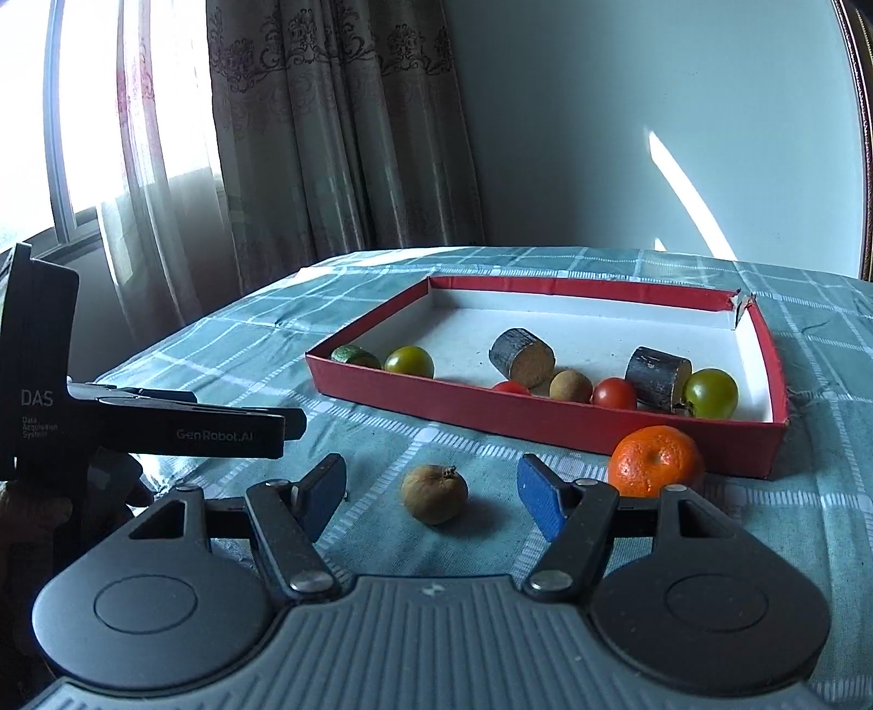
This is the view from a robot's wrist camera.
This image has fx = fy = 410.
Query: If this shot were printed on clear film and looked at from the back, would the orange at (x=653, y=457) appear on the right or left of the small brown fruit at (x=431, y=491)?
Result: left
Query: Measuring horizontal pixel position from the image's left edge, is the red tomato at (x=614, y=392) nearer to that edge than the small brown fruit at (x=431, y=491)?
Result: no
